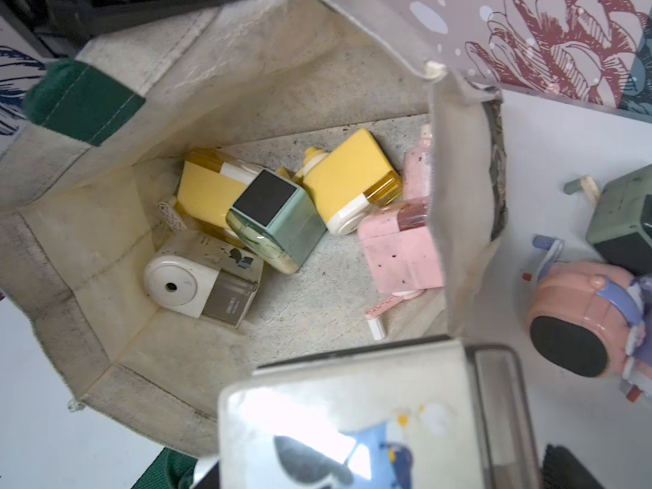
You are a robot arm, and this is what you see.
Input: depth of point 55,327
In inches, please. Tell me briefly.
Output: Roughly 10 in from the viewpoint.
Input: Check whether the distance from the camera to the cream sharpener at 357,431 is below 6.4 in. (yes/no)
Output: Yes.
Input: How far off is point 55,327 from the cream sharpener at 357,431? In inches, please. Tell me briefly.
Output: Straight line: 10 in.
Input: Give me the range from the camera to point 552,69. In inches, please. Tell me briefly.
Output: Estimated at 18 in.
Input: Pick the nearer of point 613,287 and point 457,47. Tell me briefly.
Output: Should be point 613,287.
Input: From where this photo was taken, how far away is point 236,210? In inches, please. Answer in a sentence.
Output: I'd say 15 in.
